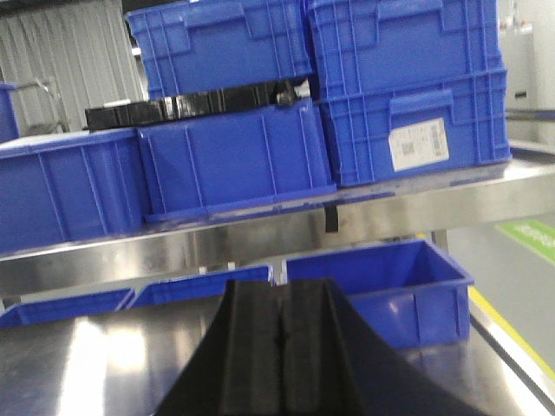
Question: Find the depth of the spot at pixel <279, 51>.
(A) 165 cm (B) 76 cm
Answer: B

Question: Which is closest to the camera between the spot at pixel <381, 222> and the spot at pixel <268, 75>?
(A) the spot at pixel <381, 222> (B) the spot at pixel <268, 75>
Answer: A

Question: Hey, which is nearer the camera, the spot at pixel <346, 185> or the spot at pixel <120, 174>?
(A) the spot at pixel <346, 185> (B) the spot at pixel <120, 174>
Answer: B

